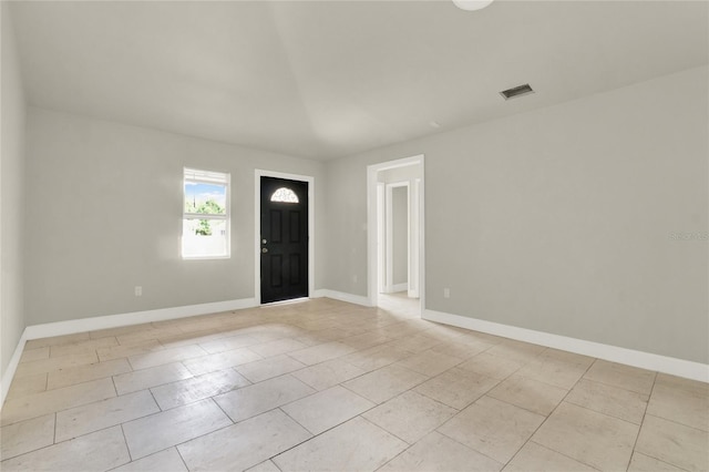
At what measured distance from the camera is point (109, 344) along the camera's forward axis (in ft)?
11.8

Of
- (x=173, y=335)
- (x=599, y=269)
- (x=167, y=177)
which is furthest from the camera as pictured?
(x=167, y=177)

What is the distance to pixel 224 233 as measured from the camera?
211 inches

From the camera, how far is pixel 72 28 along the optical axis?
2471 mm

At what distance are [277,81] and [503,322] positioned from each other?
3.71 meters

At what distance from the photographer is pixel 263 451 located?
1.81 m

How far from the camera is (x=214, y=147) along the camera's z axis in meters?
5.18

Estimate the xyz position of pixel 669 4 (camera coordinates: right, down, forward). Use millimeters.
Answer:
(2061, -1511, 2156)

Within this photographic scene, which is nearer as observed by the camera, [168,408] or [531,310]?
[168,408]

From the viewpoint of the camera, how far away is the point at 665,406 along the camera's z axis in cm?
235

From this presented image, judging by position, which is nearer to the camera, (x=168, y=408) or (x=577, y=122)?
(x=168, y=408)

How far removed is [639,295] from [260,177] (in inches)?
209

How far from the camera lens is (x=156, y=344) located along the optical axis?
3613mm

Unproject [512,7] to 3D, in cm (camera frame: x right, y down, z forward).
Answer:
(105, -152, 219)

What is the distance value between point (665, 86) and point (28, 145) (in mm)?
6614

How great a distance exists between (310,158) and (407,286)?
11.6ft

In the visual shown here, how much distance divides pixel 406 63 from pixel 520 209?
216cm

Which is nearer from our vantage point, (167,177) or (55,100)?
(55,100)

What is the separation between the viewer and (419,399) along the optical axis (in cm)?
241

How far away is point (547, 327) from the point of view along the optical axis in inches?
143

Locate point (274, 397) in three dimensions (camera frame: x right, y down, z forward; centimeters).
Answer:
(-59, 118, 242)

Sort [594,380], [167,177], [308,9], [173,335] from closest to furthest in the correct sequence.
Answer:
[308,9] → [594,380] → [173,335] → [167,177]

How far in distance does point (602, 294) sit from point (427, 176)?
251 centimetres
